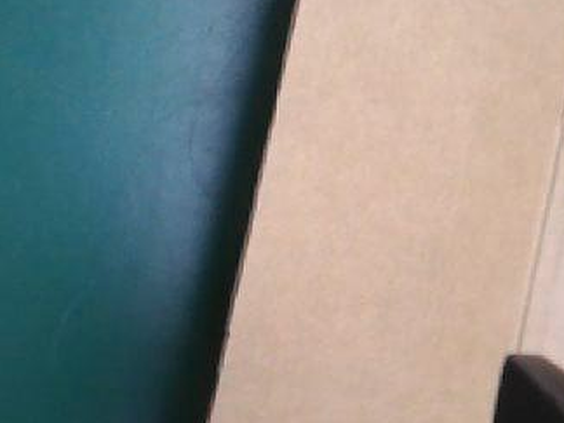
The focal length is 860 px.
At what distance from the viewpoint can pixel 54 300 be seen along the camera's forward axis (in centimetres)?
23.5

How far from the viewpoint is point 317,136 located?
248mm

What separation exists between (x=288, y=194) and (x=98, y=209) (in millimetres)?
54

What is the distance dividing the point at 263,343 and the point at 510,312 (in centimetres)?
7.8

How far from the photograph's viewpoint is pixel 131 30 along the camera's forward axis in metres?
0.24

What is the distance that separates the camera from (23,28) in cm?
23.8

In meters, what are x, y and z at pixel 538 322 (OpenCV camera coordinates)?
(0.077, 0.033, 0.265)

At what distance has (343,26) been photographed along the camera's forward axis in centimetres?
25.2

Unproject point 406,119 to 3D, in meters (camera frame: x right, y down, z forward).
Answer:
(0.037, -0.027, 0.256)

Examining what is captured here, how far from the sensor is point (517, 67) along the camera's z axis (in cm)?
26.7

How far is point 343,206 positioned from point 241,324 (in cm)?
4.5

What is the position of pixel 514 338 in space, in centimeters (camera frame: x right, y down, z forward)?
(6.9, 3.8, 26.3)

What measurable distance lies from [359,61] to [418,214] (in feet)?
0.16

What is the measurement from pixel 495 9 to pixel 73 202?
13.9cm

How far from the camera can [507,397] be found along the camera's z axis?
0.382ft

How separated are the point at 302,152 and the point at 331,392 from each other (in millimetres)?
69

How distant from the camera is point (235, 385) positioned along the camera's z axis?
0.772 feet

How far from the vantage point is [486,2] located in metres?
0.27
